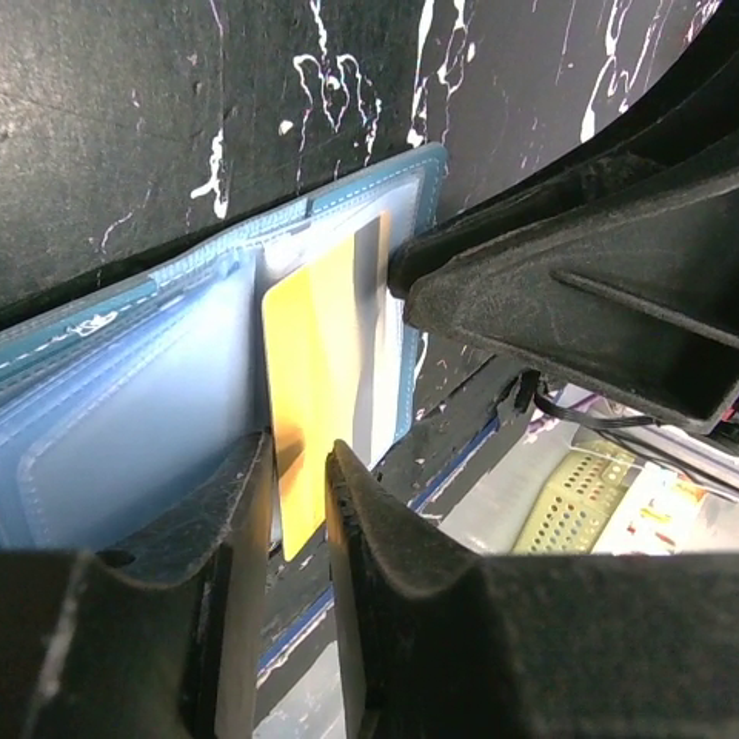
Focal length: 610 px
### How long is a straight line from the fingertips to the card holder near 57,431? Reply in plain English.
2.7 inches in a straight line.

